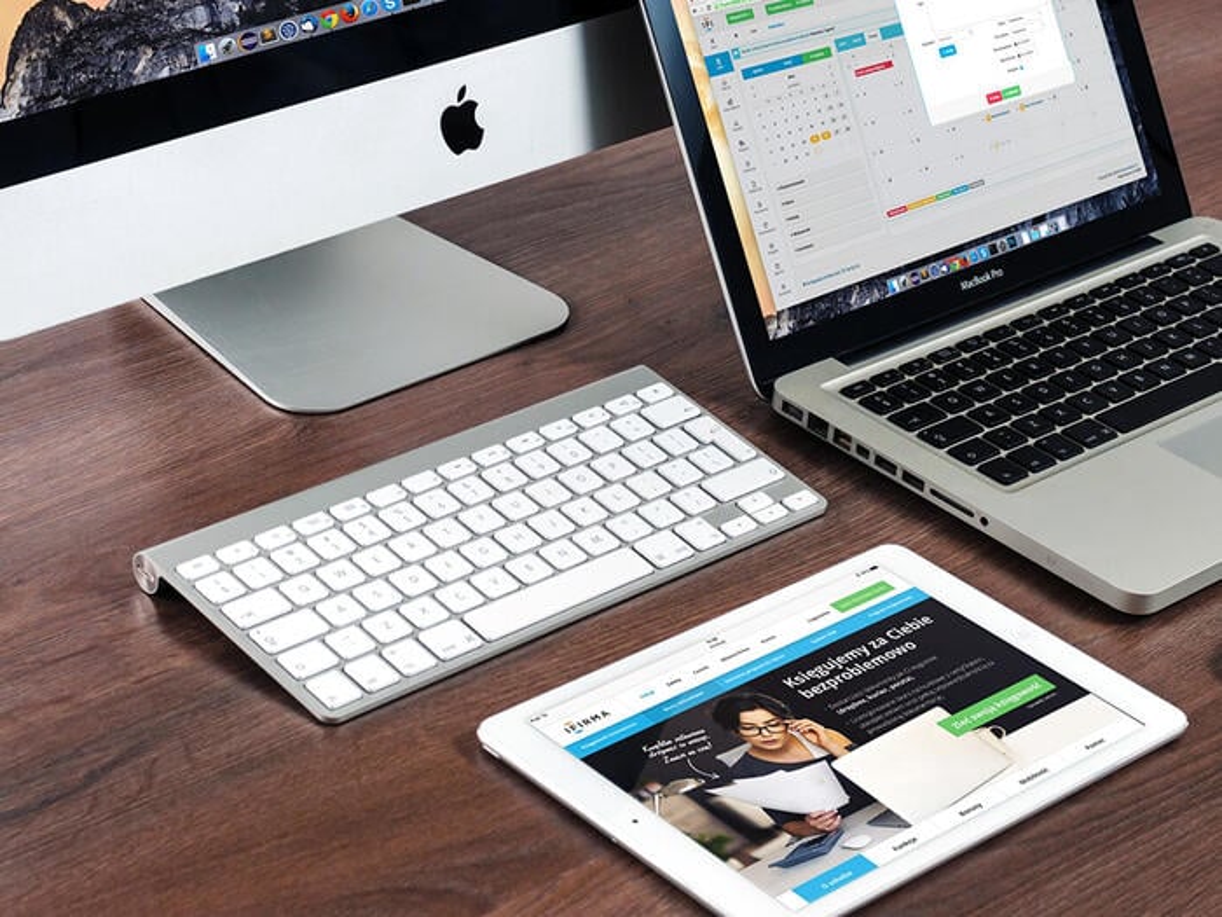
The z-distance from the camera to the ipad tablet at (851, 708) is 101 cm.
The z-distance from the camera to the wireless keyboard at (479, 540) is 110 cm.
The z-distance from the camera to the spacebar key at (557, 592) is 107 cm.
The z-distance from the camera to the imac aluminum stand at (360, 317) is 130 cm.
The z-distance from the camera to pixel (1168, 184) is 133 cm.
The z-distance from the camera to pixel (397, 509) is 112 cm.
